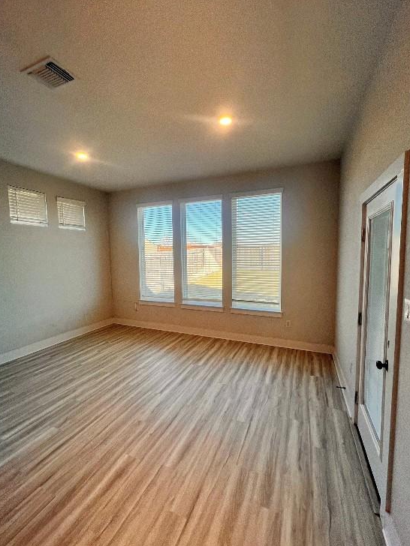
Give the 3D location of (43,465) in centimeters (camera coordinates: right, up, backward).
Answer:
(-119, -142, -174)

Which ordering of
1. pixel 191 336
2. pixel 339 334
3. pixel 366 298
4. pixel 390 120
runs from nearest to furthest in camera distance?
pixel 390 120 < pixel 366 298 < pixel 339 334 < pixel 191 336

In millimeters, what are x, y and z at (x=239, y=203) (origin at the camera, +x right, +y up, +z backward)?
(612, 1210, -4055)

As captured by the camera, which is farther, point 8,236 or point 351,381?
point 8,236

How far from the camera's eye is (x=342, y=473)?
1.62 m

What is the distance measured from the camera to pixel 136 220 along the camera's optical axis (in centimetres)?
498

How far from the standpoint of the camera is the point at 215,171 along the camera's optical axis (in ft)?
12.8

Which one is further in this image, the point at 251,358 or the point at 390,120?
the point at 251,358

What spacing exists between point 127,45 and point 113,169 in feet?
8.25

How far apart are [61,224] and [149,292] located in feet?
6.85

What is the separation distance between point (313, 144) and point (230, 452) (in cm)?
344

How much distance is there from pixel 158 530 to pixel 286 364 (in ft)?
7.96

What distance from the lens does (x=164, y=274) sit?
15.9 feet

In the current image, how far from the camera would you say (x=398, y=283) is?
3.94 ft

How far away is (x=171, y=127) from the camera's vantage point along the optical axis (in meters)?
2.54

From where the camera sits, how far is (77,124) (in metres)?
2.50

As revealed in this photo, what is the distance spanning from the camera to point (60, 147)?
304 cm

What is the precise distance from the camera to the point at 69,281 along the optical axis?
14.6 feet

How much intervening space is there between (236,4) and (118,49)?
32.0 inches

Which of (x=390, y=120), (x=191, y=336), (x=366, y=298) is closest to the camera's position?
(x=390, y=120)

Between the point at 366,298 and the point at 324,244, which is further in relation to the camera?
the point at 324,244

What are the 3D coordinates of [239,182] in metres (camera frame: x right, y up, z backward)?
(0.59, 1.57, -4.03)

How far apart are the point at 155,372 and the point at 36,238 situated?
2960 millimetres
